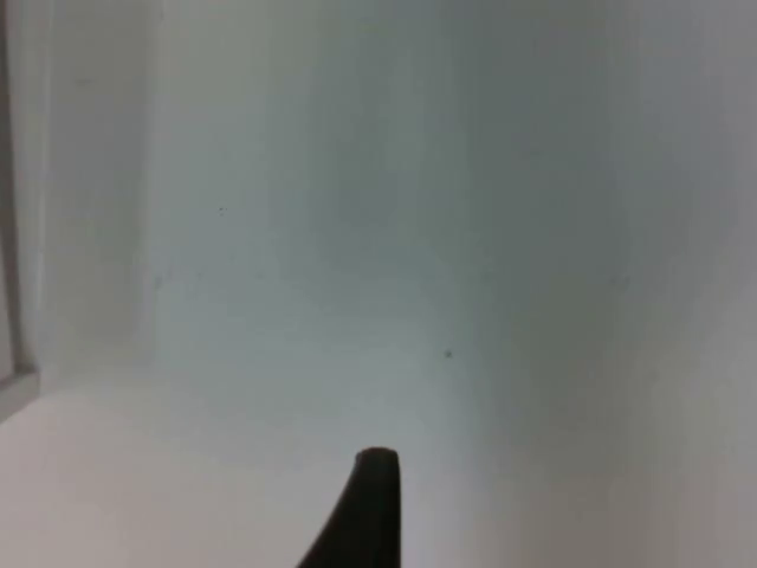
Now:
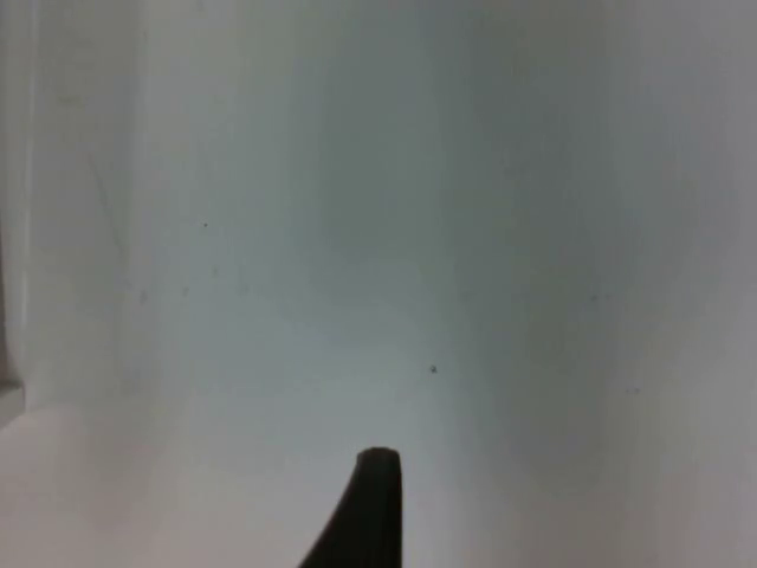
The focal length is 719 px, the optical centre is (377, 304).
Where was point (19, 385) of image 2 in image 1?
[34, 370]
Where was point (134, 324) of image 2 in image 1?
[147, 310]
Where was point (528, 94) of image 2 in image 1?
[542, 79]
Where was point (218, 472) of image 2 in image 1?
[230, 457]
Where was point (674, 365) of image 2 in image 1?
[688, 352]
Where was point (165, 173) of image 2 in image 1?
[178, 159]
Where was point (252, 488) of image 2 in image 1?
[264, 473]
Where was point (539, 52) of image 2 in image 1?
[554, 37]
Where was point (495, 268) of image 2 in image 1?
[508, 254]
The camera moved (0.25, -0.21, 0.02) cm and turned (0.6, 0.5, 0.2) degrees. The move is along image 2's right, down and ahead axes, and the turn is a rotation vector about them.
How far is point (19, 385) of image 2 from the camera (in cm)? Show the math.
In image 1: (34, 370)
Lens distortion: small
With the camera's turn undone = (34, 370) rotated by (-0.6, -0.5, -0.2) degrees = (26, 379)
Parallax in x = 26 - 19 = 7 px, too small to triangulate
Depth ≈ 28.1 cm
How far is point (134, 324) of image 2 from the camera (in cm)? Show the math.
In image 1: (147, 310)
Lens distortion: small
With the camera's turn undone = (147, 310) rotated by (-0.6, -0.5, -0.2) degrees = (140, 318)
Parallax in x = 140 - 134 = 6 px, too small to triangulate
Depth ≈ 27.5 cm
